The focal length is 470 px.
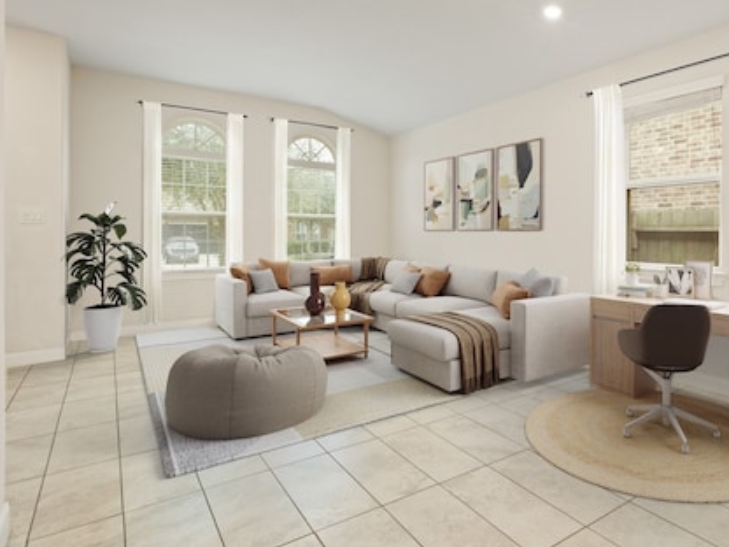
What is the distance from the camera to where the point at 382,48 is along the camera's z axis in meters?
4.59

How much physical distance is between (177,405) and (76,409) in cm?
109

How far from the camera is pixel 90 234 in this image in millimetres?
5475

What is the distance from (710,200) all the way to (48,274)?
6.00 m

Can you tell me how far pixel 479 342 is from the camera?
142 inches

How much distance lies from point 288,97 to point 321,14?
248cm

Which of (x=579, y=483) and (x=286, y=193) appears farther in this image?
(x=286, y=193)

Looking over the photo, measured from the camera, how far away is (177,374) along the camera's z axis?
3.08 metres

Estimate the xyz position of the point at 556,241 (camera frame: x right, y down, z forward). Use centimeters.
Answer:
(203, -34, 462)

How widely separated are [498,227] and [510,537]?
156 inches

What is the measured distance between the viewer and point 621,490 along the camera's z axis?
2168 millimetres

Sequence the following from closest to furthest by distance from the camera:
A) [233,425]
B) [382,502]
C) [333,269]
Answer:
[382,502] < [233,425] < [333,269]

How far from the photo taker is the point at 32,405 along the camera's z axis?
150 inches

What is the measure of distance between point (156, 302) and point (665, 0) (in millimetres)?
6025

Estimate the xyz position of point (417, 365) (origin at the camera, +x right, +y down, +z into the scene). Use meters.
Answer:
(0.46, 0.73, 3.84)

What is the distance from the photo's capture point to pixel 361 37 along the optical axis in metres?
4.42

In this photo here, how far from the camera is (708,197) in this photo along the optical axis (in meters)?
3.36

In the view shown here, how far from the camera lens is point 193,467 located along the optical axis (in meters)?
2.70

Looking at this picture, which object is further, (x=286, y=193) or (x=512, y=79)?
(x=286, y=193)

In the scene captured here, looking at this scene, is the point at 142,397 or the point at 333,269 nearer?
the point at 142,397

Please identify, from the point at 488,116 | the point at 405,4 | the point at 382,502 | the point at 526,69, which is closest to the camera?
the point at 382,502

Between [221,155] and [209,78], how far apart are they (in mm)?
1023

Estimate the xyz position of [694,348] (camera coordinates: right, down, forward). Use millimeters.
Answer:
(1887, 428, 2431)
